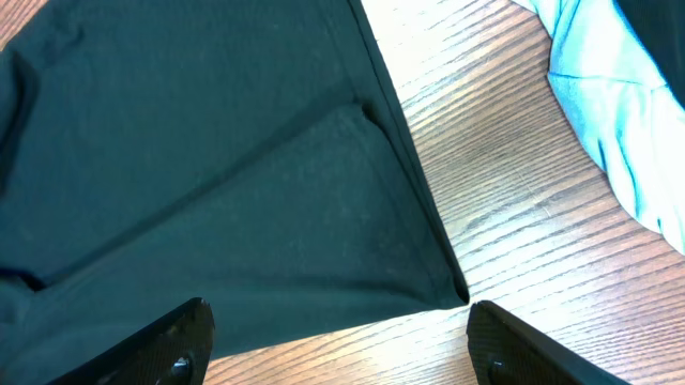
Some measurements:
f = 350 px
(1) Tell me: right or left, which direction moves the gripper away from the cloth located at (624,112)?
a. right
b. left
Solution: b.
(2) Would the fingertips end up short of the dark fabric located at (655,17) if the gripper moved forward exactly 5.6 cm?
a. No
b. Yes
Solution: b.
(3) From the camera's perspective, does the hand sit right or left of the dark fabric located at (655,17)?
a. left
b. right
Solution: a.
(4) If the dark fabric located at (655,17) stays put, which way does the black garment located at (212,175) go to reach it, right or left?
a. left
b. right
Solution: b.
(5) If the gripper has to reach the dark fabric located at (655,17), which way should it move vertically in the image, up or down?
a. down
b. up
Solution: b.
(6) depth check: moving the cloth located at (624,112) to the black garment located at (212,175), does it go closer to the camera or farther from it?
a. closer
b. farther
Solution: b.
